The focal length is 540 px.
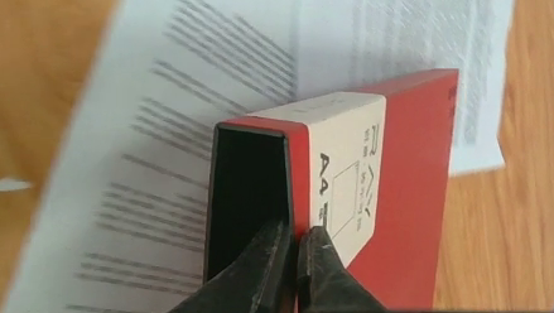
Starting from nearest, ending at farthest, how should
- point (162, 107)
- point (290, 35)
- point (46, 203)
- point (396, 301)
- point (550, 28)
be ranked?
point (46, 203)
point (162, 107)
point (396, 301)
point (290, 35)
point (550, 28)

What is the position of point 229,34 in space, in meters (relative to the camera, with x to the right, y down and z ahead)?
(-0.022, -0.058, 0.262)

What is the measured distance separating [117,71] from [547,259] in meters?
0.643

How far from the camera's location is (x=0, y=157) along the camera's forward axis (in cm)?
19.6

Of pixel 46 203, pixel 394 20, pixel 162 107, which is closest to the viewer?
pixel 46 203

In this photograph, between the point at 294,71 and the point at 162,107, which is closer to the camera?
the point at 162,107

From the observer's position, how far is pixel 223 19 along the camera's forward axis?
0.847ft

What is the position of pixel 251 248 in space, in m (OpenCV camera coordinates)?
(-0.005, 0.020, 0.118)

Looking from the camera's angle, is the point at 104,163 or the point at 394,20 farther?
the point at 394,20

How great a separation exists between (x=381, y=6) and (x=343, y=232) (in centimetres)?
21.2

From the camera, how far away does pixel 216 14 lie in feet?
0.835

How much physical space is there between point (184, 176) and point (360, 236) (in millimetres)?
93

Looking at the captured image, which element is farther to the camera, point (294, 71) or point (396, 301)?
point (294, 71)

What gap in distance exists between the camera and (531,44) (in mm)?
549

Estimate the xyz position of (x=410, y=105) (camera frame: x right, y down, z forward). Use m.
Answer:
(0.062, -0.024, 0.247)

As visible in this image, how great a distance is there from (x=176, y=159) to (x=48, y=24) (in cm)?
7.7

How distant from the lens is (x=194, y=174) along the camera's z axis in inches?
10.16

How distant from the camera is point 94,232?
0.224 m

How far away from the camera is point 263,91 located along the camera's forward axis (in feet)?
0.926

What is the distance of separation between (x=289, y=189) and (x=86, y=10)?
0.124 meters

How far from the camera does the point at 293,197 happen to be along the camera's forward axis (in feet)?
0.448

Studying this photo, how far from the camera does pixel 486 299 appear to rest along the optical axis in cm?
54.3

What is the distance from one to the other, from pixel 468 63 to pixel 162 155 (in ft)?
0.999
